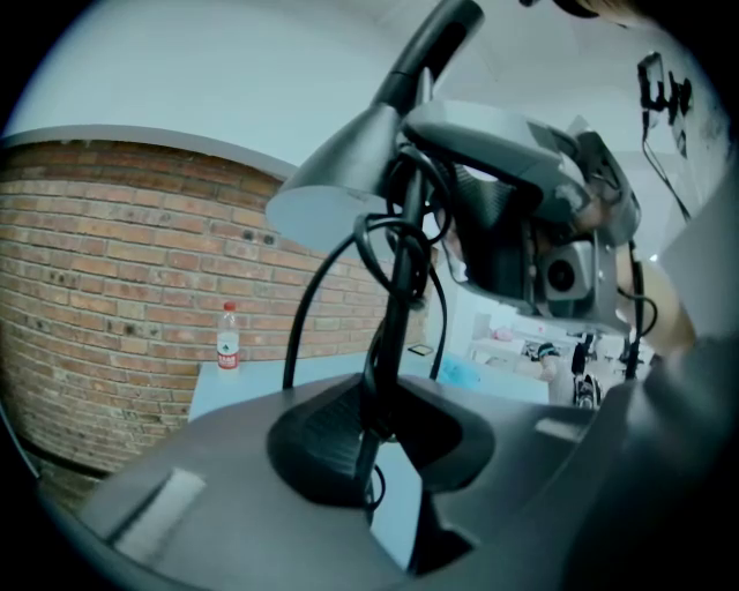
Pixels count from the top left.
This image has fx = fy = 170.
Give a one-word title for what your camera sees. Workspace
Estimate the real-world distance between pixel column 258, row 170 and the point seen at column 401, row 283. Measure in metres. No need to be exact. 0.70 metres
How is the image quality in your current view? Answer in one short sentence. The view is soft and slightly blurry, with strong fisheye distortion and dark corners.
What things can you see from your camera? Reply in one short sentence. I can see a brick wall, a plastic bottle with a red cap, a pale table, looped black cables and a dark stand holding grey equipment.
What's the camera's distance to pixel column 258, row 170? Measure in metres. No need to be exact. 0.47 metres
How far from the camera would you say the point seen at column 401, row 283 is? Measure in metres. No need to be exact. 0.09 metres
